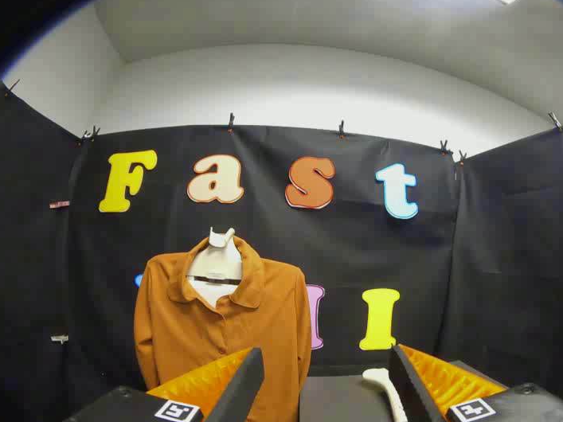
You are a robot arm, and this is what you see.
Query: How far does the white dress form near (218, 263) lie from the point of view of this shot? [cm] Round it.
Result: Looks like 59 cm.
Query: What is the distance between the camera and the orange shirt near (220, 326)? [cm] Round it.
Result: Roughly 52 cm from the viewpoint.
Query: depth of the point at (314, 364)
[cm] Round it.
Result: It's roughly 87 cm from the lens.
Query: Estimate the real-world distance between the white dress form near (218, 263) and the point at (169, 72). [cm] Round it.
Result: I'd say 149 cm.
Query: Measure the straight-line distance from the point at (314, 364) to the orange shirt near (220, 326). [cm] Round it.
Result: Straight line: 60 cm.
